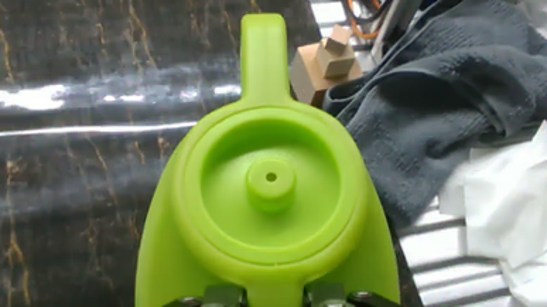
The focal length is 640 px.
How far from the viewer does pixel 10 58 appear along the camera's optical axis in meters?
0.691

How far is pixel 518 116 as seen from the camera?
0.699 m

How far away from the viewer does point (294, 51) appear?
75.5cm

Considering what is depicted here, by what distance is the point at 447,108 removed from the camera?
0.691 m

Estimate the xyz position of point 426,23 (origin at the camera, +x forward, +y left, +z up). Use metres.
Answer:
(0.760, -0.184, 0.157)

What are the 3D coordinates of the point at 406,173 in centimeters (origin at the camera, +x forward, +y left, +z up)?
(66.2, -13.8, -2.0)

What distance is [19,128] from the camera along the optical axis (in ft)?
2.149

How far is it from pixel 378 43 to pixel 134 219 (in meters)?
0.342

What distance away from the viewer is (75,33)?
2.356 ft

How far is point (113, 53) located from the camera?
0.713 metres

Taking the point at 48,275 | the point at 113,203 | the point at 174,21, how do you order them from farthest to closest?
1. the point at 174,21
2. the point at 113,203
3. the point at 48,275

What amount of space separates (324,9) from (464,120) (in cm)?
23.0

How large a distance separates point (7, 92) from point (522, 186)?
1.813ft

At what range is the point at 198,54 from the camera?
73.0 cm

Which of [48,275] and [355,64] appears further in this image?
[355,64]

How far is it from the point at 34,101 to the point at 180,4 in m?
0.204

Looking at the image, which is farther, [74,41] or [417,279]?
[74,41]

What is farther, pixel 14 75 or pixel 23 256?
pixel 14 75

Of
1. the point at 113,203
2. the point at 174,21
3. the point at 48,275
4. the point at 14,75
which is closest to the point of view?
the point at 48,275

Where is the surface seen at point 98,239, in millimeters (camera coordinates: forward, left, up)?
(615, 166, -81)

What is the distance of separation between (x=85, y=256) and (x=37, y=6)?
1.001 feet

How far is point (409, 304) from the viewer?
2.079ft

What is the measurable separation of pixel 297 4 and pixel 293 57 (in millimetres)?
81
